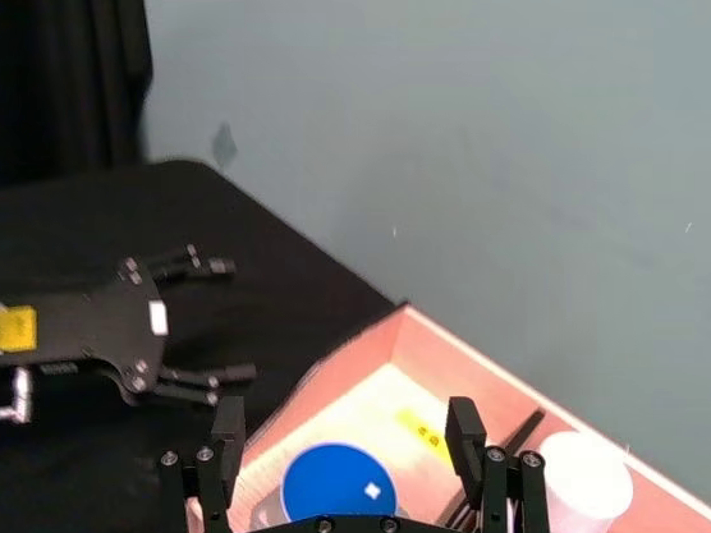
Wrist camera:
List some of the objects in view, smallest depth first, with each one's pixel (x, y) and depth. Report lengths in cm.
- blue lid container: [334, 478], 22.5 cm
- yellow marker: [432, 439], 32.7 cm

